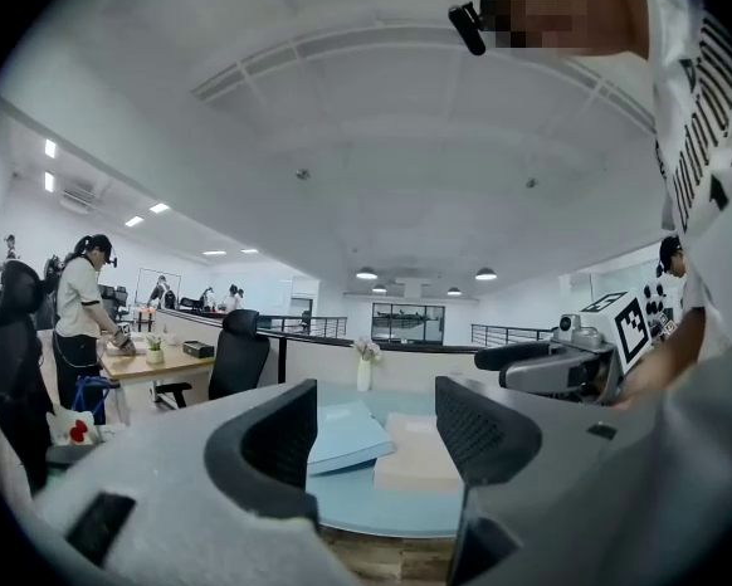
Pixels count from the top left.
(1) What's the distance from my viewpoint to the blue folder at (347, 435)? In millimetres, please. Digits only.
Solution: 467
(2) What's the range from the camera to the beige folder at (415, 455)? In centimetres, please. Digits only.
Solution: 40.0
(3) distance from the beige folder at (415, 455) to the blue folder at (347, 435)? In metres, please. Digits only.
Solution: 0.194
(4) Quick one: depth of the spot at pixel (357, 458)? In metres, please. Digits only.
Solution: 0.392
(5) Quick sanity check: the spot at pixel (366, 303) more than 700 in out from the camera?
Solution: no
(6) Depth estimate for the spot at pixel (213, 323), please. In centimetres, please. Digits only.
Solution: 126.0
